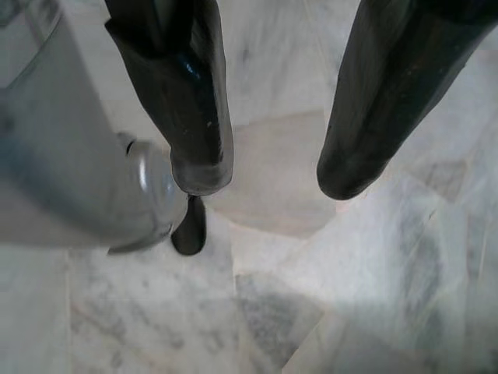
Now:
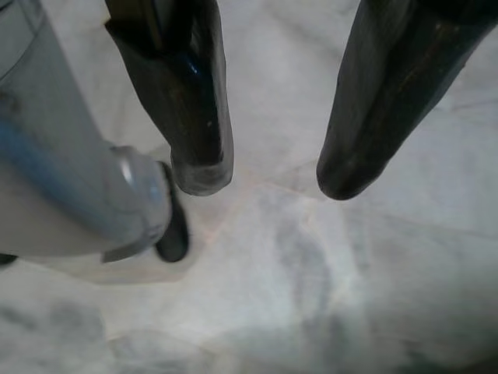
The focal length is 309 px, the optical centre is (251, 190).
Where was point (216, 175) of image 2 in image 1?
on the gripper
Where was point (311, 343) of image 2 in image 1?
[409, 327]
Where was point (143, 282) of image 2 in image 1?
[274, 232]
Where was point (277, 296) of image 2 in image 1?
[389, 277]
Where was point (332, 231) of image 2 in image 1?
[452, 233]
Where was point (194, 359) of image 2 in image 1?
[303, 311]
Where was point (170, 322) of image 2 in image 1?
[289, 274]
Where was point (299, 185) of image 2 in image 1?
[433, 181]
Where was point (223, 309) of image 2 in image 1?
[339, 276]
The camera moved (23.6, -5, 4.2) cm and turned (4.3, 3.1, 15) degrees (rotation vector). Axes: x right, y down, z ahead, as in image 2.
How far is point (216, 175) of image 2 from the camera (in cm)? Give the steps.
In image 1: it moves with the camera, so can't triangulate
Depth ≈ 8.5 cm
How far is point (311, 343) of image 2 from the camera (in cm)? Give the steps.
In image 1: (409, 327)
Lens distortion: small
Corrected for the turn = (409, 327) rotated by (-4.3, -3.1, -15) degrees = (426, 307)
Parallax in x = 426 - 311 = 115 px
Pixels from centre = 426 - 251 = 175 px
Depth = (focal length × move right - pixels from centre × move ahead) / parallax = (309 × 23.6 - 175 × 4.2) / 115 = (7292.4 - 735) / 115 = 6557.4 / 115 = 57.0 cm
